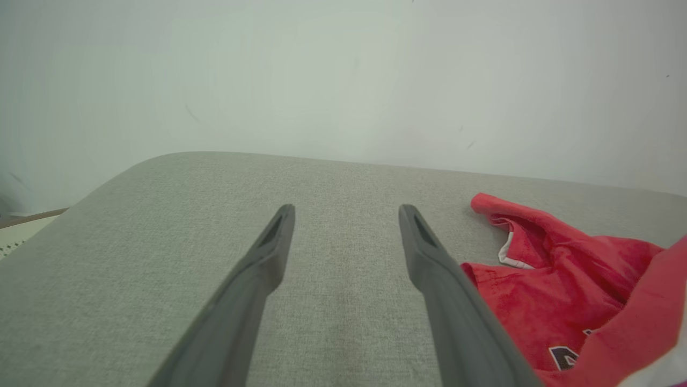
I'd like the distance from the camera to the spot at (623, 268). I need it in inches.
7.4 inches, roughly.
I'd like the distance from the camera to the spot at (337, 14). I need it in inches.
16.6 inches, roughly.
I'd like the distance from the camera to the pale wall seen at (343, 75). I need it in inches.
18.6 inches, roughly.
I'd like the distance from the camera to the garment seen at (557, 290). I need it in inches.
7.5 inches, roughly.
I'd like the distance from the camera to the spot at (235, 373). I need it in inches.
2.3 inches, roughly.
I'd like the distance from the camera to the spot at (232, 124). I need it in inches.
20.2 inches, roughly.
